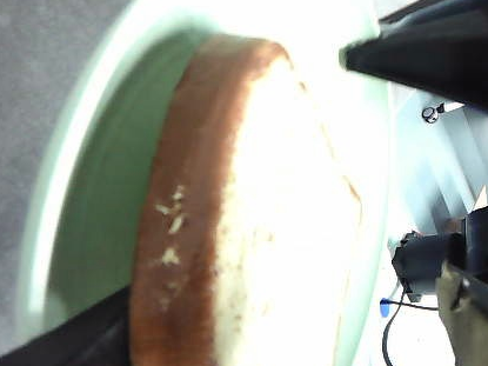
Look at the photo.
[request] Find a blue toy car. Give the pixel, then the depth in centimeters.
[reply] no blue toy car visible
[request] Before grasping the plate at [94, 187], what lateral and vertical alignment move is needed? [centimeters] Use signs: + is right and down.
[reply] -3.9, -3.4
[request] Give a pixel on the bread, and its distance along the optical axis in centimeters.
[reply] [247, 246], 10.9 centimeters
